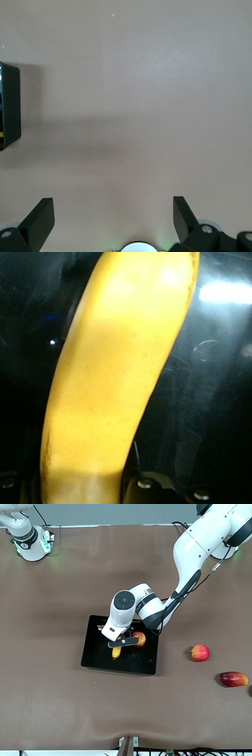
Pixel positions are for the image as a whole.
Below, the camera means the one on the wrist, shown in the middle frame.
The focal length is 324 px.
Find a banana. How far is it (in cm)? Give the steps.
Location: (116, 387)
Endpoints: (61, 353), (154, 385)
Span in the image = √((154 − 61)² + (385 − 353)²) = 98 px
True span ≈ 3.5 cm
Depth = focal length × true span ÷ span in the image = 324 × 3.5 ÷ 98 = 11.6 cm
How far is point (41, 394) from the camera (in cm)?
17.3
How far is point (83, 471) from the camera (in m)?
0.116
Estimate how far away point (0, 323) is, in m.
0.165
